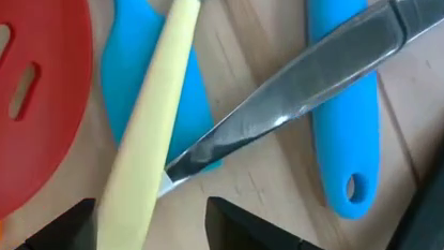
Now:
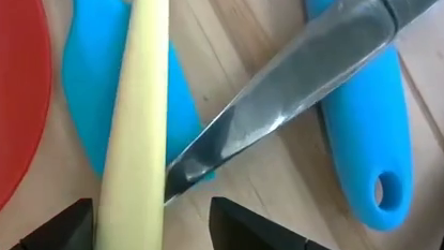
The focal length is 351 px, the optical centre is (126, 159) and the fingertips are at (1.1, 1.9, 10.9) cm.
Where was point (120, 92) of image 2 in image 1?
[141, 94]
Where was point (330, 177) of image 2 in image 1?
[313, 173]
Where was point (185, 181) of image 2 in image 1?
[194, 167]
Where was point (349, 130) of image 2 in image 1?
[332, 136]
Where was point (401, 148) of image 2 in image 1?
[371, 155]
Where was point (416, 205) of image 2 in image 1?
[379, 200]
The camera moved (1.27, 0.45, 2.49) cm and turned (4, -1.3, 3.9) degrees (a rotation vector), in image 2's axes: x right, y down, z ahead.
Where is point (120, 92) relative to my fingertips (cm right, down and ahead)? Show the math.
Match in image 1: (141, 94)
Lens distortion: small
With the camera's turn undone = (141, 94) rotated by (-4, 1.3, -3.9) degrees = (145, 118)
Parallax in y = 118 - 92 = 26 px
Pixels from centre = 118 - 159 = -41 px
Depth = (focal length * move down - pixels from centre * move ahead) / parallax = (351 * 0.45 - (-41) * 2.49) / 26 = (157.95 - (-102.09)) / 26 = 260.04 / 26 = 10.0 cm
Right of the camera = (x - centre x) * depth / focal length = (120 - 126) * 10.0 / 351 = -0.2 cm
Down from the camera = (y - centre y) * depth / focal length = (92 - 159) * 10.0 / 351 = -1.9 cm
From the fingertips = (right, down, depth) - fingertips = (-0.2, -1.9, 10.0) - (1.1, 1.9, 10.9) = (-1.3, -3.8, -0.9) cm
Between the fingers? no
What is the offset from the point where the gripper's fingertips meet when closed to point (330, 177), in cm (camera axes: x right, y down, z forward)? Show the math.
Match in image 1: (313, 173)
Lens distortion: small
With the camera's turn undone = (313, 173) rotated by (-4, 1.3, -3.9) degrees = (325, 185)
Parallax in y = 185 - 177 = 8 px, too small to triangulate
Depth ≈ 12.3 cm
Right of the camera = (x - centre x) * depth / focal length = (330 - 126) * 12.3 / 351 = 7.1 cm
Down from the camera = (y - centre y) * depth / focal length = (177 - 159) * 12.3 / 351 = 0.6 cm
From the fingertips = (right, down, depth) - fingertips = (7.1, 0.6, 12.3) - (1.1, 1.9, 10.9) = (6.0, -1.3, 1.4) cm
Between the fingers? no
